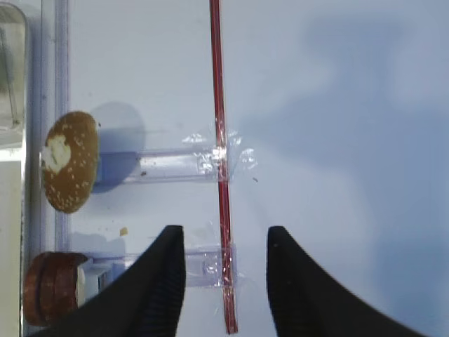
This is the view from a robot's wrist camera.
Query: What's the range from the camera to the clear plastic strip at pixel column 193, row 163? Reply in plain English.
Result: The clear plastic strip at pixel column 193, row 163 sits about 36.0 cm away.
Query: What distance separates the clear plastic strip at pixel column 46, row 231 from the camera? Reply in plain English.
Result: It's about 35.0 cm away.
